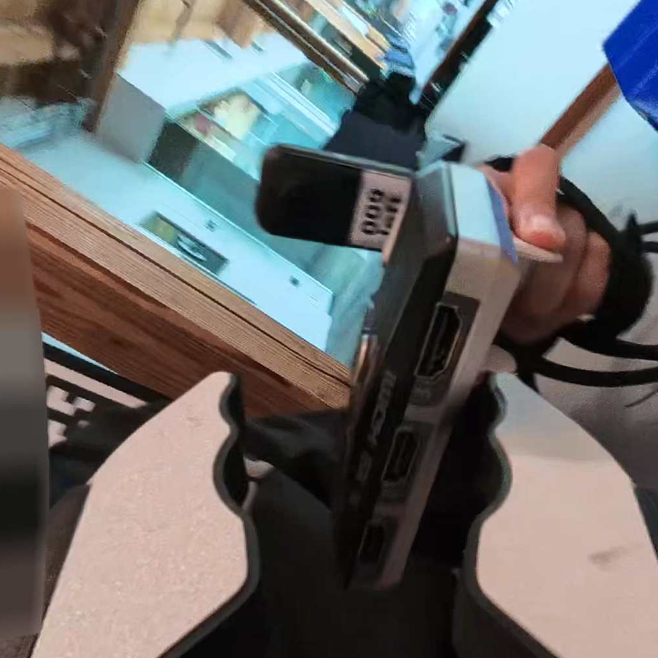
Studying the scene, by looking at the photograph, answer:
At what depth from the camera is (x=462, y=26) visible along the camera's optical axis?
2799mm

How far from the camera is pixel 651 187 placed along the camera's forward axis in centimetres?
47.0

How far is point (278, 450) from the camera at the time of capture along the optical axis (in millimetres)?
455

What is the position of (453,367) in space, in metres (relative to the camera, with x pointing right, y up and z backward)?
(0.025, -0.009, -0.102)

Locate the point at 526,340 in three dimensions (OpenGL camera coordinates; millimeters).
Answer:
(99, -9, -259)

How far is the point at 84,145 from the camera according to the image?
5245 mm

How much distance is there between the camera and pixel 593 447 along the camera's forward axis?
94 millimetres

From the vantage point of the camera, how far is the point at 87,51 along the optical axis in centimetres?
524.6

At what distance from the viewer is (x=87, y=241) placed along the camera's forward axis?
88.2cm

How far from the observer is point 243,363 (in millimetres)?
903

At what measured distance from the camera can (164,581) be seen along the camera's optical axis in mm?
70

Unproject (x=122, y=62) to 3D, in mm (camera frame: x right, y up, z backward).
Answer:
(-1839, 2298, -5339)
